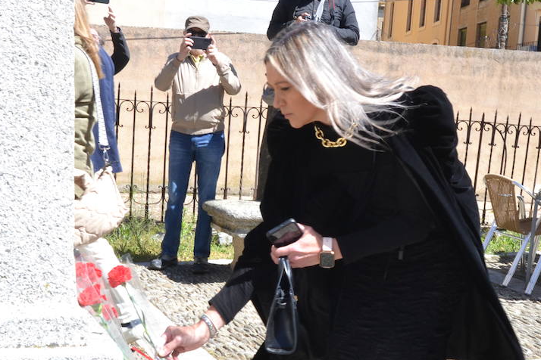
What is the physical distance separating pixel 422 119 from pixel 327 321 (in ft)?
2.31

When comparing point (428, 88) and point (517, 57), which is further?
point (517, 57)

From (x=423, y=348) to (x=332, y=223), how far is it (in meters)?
0.46

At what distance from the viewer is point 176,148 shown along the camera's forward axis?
674 centimetres

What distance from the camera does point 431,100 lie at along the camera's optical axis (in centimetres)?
248

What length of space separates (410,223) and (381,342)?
1.23ft

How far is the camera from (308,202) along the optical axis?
8.49 ft

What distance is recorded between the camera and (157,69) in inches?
454

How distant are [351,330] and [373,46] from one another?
10244 mm

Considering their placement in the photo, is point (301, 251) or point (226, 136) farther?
point (226, 136)

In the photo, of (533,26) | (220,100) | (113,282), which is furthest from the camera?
(533,26)

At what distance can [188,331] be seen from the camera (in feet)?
7.45

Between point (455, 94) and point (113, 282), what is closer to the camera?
point (113, 282)

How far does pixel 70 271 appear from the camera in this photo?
69.0 inches

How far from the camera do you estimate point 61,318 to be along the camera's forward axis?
170 cm

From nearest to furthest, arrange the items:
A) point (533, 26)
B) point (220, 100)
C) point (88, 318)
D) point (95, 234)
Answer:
point (88, 318) → point (95, 234) → point (220, 100) → point (533, 26)

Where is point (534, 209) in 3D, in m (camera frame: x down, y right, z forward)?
(0.27, 2.32, 7.44)

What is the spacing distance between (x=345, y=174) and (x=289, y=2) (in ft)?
13.3

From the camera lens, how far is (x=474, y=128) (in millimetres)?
13964

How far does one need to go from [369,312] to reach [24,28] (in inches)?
53.1

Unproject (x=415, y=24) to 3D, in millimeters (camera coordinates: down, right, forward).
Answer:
(-7746, 7226, 42392)

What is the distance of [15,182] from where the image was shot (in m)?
1.69

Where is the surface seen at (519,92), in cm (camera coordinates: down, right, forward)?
(-137, 391, 1337)
